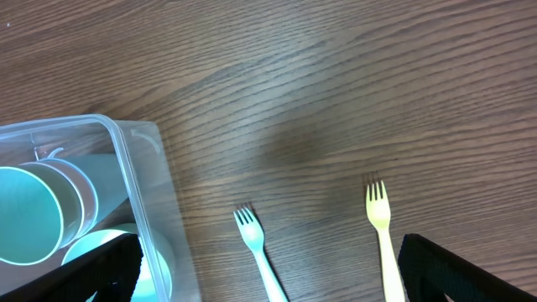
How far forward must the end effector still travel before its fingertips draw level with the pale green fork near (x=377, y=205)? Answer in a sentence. Depth-wise, along the approach, the pale green fork near (x=377, y=205) lies in front of the fingers by 17.8cm.
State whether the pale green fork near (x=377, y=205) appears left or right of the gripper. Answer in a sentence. The side of the gripper that the pale green fork near (x=377, y=205) is on is the right.
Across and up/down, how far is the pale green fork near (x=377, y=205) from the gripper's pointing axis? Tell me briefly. Move 12.3cm to the right and 11.0cm down.
